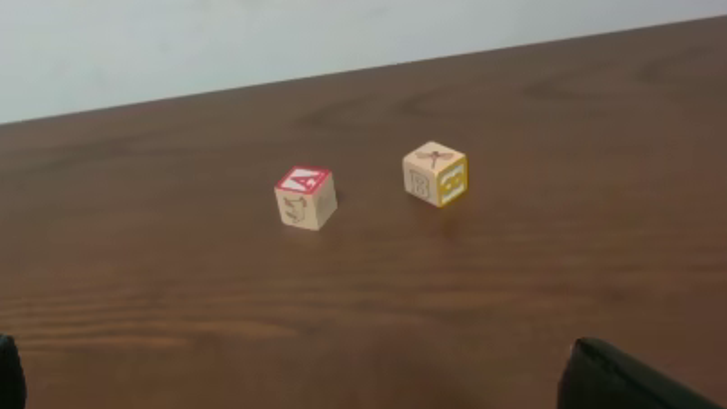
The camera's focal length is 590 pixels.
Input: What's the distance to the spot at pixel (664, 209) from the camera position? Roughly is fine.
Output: 38 cm.
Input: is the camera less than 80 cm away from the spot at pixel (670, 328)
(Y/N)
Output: Y.
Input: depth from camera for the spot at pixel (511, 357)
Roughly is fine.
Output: 30 cm.
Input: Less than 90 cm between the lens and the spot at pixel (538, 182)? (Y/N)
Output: Y.
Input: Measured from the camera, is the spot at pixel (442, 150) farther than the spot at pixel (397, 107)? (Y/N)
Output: N.
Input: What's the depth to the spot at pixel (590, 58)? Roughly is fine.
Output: 56 cm.
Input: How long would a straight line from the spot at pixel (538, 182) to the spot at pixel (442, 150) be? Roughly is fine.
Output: 7 cm.
